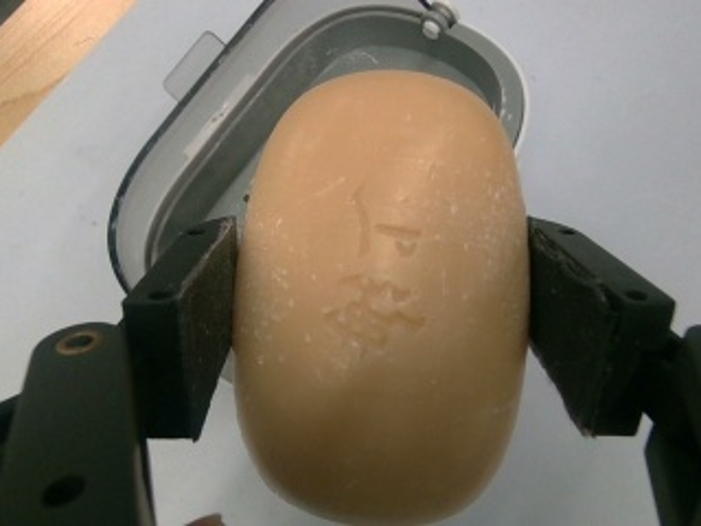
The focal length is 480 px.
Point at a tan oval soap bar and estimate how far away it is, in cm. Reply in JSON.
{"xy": [380, 323], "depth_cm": 8.2}
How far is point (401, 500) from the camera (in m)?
0.084
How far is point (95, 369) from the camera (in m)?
0.067
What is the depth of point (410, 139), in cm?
9.0
